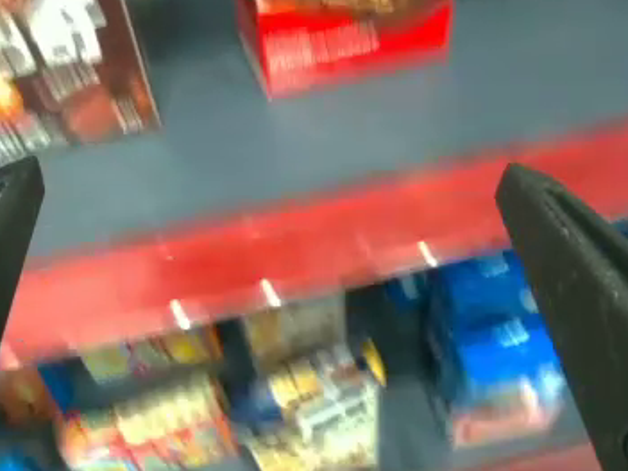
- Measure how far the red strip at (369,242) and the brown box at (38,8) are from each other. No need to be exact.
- Roughly 0.17 meters.
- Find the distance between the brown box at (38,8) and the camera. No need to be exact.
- Roughly 0.23 meters.
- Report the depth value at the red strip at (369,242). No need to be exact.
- Roughly 0.27 meters.
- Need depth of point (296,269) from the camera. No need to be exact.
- Roughly 0.26 meters.
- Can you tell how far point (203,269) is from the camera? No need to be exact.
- Roughly 0.25 meters.
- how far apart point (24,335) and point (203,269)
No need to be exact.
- Roughly 0.08 meters.
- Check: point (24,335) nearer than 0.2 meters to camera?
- No.
